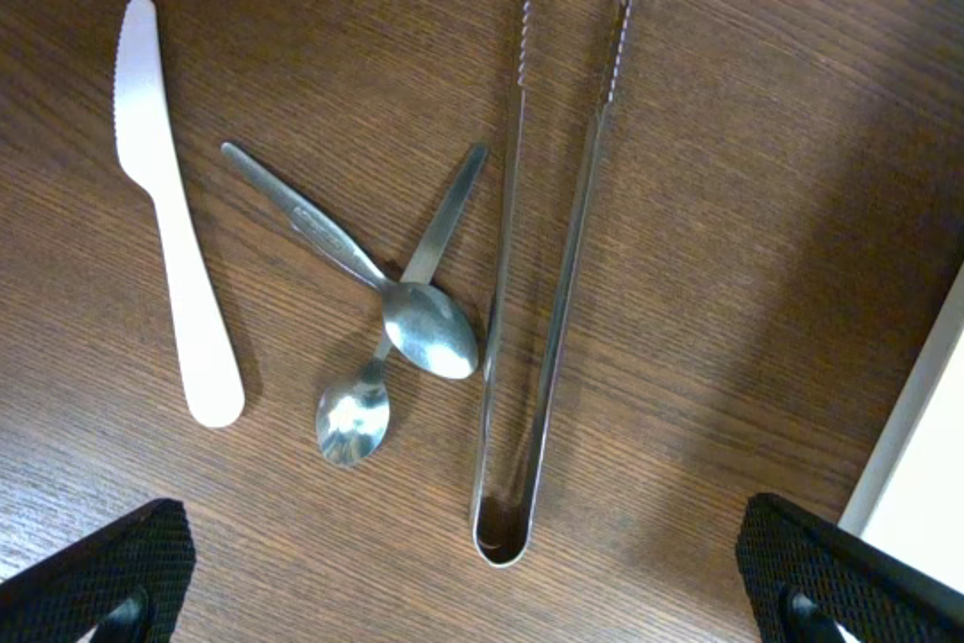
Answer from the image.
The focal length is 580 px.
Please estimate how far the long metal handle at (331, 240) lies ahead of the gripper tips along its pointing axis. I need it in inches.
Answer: 5.9 in or so.
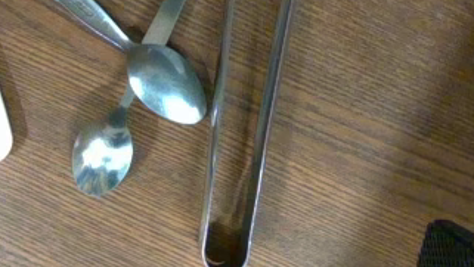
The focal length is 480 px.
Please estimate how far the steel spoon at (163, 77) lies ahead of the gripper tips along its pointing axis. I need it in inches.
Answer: 5.0 in or so.
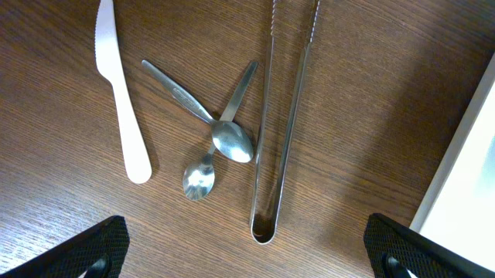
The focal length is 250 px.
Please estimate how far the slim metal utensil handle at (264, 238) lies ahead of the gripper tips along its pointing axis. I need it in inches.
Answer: 3.8 in or so.
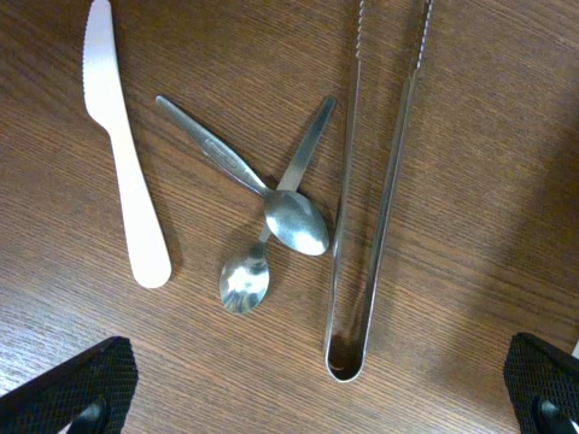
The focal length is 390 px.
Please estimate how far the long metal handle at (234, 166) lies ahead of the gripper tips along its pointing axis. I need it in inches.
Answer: 5.9 in or so.
